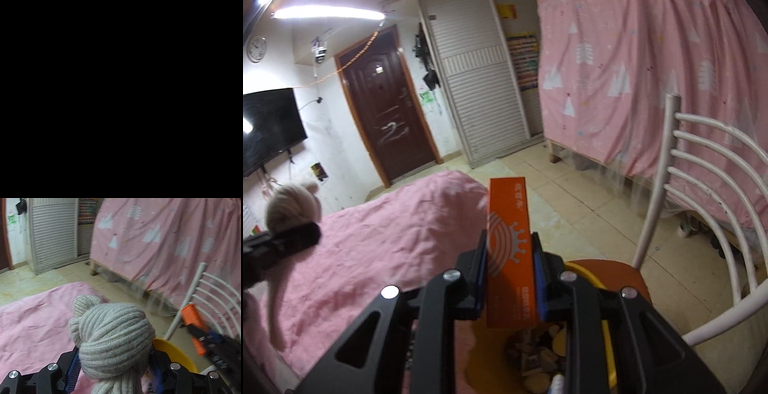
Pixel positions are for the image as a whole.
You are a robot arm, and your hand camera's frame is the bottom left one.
[request] What depth would a depth sensor at the camera report for pixel (138, 288)?
[reply] Approximately 144.4 centimetres
[request] How far does the camera sit from the white slatted wardrobe located at (55, 210)?
[reply] Approximately 148.8 centimetres
[request] checking depth order, the pink bedspread located at (1, 333) or the pink curtain located at (180, 221) nearer the camera?
[reply] The pink bedspread
[request] Under 40 centimetres from the camera, pixel (29, 363)? Return a boolean.
[reply] True
[request] How far is pixel (106, 248) from me, looking through this camera?
[reply] Approximately 155.3 centimetres
[request] How much distance separates the camera from pixel (95, 345)?
[reply] Approximately 7.3 centimetres
